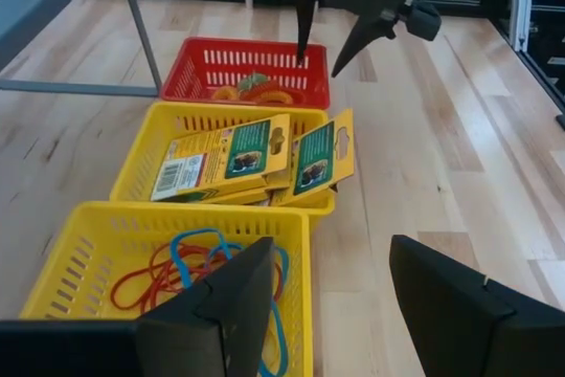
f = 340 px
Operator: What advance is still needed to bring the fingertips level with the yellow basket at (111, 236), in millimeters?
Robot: Around 115 millimeters to go.
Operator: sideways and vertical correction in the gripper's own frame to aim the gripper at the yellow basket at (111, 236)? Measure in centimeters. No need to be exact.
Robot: Go 15 centimeters to the left and 5 centimeters down.
